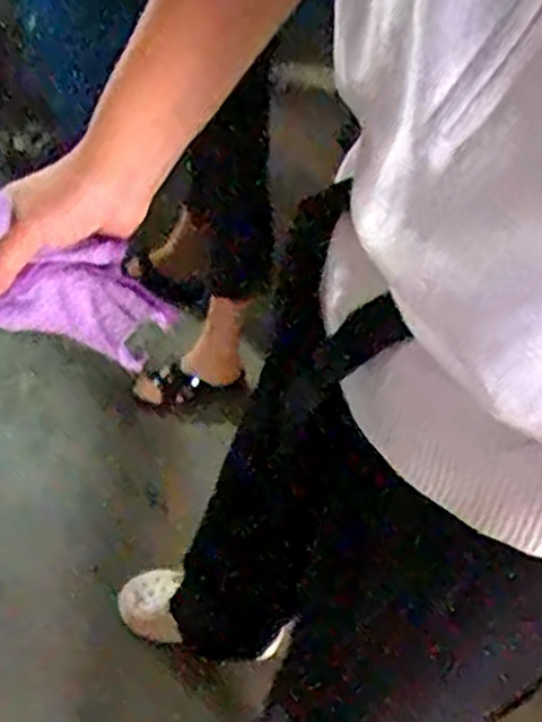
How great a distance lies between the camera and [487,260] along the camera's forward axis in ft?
0.97

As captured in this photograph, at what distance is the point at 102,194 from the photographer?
49.6 centimetres

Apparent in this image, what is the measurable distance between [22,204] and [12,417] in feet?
3.15

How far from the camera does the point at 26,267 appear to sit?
500mm

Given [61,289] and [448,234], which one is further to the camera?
[61,289]

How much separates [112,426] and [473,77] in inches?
48.22

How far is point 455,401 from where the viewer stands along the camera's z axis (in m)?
0.43

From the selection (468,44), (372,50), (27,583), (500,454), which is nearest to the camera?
(468,44)

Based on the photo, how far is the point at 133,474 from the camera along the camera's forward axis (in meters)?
1.44

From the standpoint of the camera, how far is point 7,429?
136.2 cm

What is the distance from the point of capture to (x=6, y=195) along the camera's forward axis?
0.48m

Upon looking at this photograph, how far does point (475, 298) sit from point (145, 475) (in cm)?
119.9

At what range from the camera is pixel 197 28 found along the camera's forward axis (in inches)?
18.75

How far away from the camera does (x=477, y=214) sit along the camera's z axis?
29.3 centimetres

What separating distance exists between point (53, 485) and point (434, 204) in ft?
3.90

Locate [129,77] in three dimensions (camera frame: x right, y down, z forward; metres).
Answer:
(-0.082, -0.160, 0.480)

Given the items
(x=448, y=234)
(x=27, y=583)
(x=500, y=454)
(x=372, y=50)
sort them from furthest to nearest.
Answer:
(x=27, y=583), (x=500, y=454), (x=372, y=50), (x=448, y=234)

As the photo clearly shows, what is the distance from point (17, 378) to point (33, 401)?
47mm

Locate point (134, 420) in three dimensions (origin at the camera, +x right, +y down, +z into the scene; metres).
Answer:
(-0.245, 0.107, 1.449)

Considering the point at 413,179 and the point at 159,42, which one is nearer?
the point at 413,179

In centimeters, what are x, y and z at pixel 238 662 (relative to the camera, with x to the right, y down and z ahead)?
(-4.3, 41.4, 108.4)

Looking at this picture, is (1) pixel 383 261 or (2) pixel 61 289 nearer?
(1) pixel 383 261

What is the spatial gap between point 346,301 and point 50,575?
1.04 m
